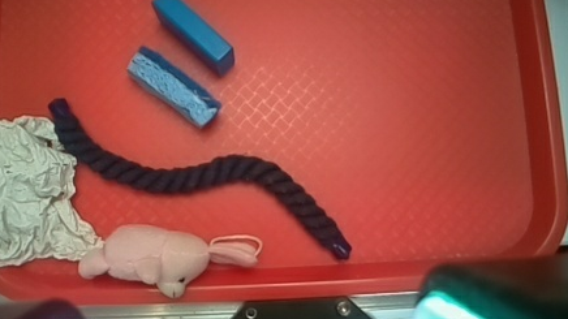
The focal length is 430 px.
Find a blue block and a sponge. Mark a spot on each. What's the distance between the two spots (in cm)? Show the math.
Blue block: pixel (192, 29), depth: about 28.2 cm
Sponge: pixel (173, 86), depth: about 28.2 cm
Difference across the image: about 4.0 cm
Depth difference = 28.2 - 28.2 = 0.0 cm
Total distance = sqrt(difference across the image^2 + depth difference^2) = sqrt(4.0^2 + 0.0^2) = 4.0 cm
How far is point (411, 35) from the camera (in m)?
0.304
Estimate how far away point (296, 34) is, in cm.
30.3
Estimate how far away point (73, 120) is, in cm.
29.0
